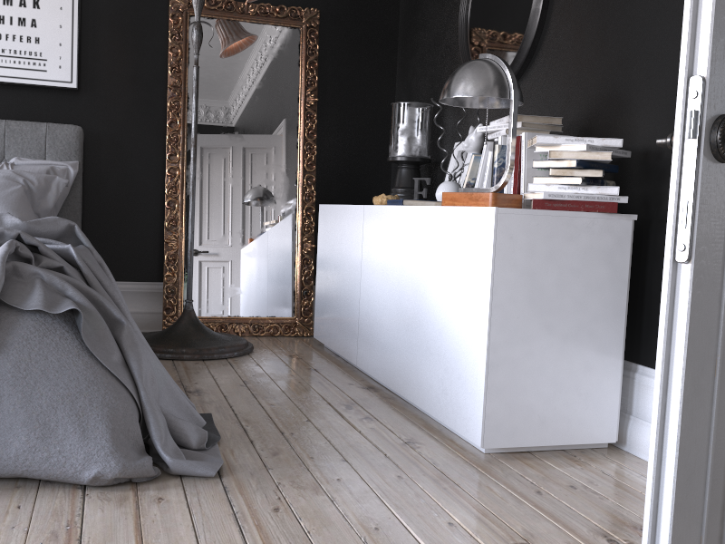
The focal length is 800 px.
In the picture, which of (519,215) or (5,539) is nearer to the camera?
(5,539)

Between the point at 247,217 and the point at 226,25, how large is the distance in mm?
1248

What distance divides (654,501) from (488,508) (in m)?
1.05

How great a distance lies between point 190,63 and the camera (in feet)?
16.9

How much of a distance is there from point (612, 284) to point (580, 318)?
0.17 m

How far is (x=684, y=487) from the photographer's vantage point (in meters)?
1.34

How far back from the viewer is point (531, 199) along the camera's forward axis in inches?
117

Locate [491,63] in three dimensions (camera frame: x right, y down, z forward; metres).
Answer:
(0.48, -0.78, 3.03)

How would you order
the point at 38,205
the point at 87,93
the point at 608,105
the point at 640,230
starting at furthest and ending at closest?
the point at 87,93 > the point at 38,205 > the point at 608,105 > the point at 640,230

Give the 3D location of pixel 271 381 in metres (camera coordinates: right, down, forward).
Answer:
(-0.45, 0.54, 3.93)

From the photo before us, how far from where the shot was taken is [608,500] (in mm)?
2459

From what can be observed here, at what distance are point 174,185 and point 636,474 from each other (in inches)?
135

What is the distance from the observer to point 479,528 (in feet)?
7.18

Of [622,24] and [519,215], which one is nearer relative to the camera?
[519,215]

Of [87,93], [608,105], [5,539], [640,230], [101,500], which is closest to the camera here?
[5,539]

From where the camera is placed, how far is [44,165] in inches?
190

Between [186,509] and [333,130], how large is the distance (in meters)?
3.72

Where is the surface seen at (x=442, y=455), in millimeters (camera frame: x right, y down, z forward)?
(284, 651, 2845)

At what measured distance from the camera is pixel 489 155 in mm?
3497

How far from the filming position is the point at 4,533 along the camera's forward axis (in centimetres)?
200

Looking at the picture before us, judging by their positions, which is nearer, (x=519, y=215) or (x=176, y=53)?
(x=519, y=215)

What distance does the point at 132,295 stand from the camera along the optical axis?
17.1 feet

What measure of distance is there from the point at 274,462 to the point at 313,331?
2.72 metres
